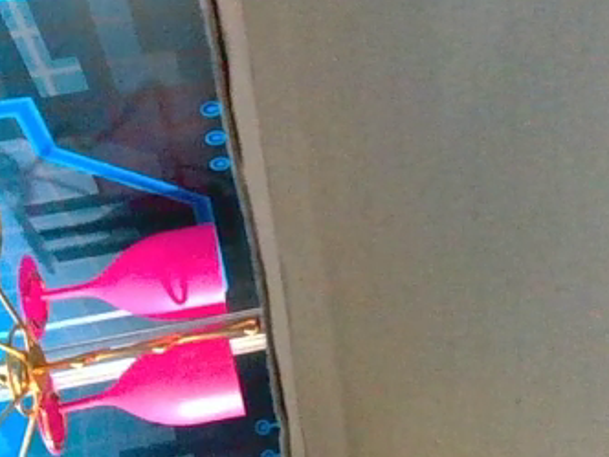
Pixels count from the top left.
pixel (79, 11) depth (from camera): 43.6 cm
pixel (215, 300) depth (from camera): 61.0 cm
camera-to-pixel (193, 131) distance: 55.7 cm
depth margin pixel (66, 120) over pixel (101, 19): 7.5 cm
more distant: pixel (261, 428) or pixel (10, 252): pixel (261, 428)
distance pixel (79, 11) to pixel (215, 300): 26.7 cm
